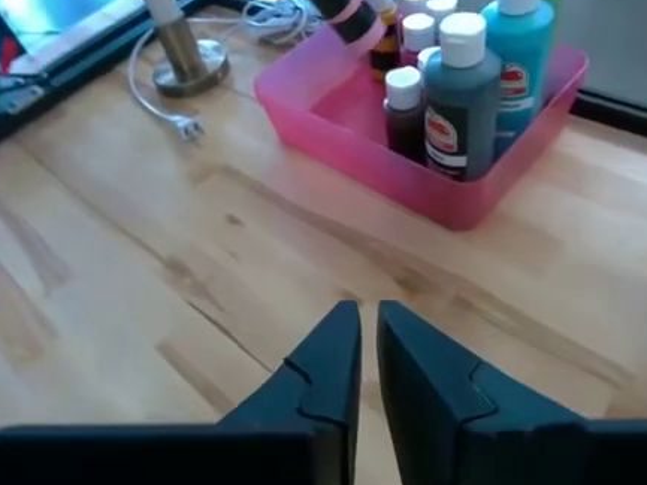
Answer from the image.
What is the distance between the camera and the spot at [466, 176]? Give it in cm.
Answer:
Approx. 35.3 cm.
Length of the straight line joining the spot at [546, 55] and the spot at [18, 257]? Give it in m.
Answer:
Approx. 0.501 m.
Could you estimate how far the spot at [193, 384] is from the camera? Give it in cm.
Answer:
Approx. 36.0 cm.
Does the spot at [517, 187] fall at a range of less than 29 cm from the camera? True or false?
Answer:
False.
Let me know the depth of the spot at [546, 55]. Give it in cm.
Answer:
Approx. 34.2 cm.
